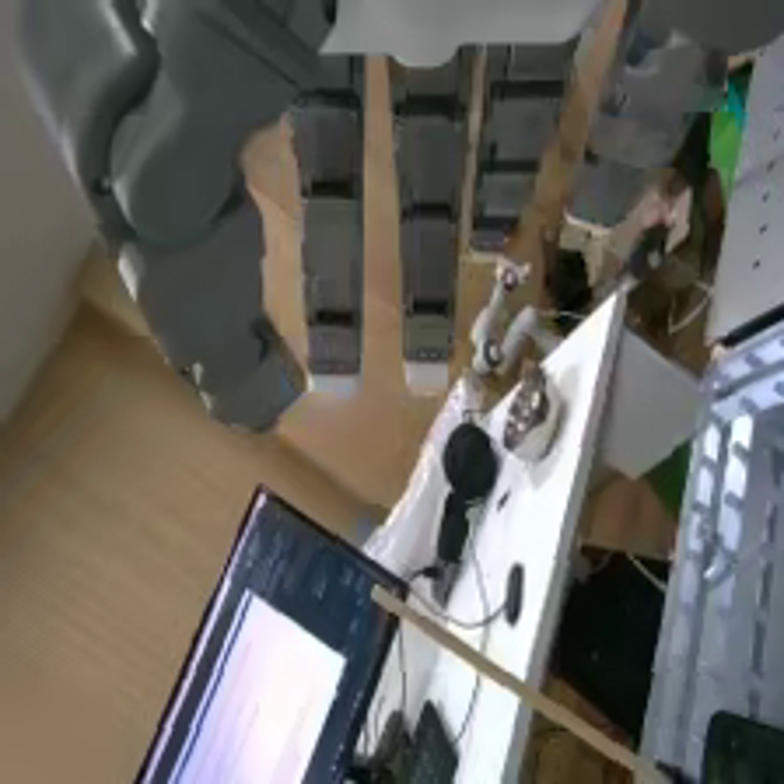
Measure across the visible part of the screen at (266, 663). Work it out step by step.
True size ≈ 32.0 cm
Opposite edges: (198, 635), (366, 705)
Apparent size = √((366 - 198)² + (705 - 635)²) = 182 px
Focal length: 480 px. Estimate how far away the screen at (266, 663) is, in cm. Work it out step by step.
Depth = focal length × true size / apparent size = 480 × 32.0 / 182 = 84.4 cm
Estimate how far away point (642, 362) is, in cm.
68.8
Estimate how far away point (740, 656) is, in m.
0.247
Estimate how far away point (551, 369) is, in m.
0.838
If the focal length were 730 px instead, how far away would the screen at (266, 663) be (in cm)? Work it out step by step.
Depth = focal length × true size / apparent size = 730 × 32.0 / 182 = 128.4 cm
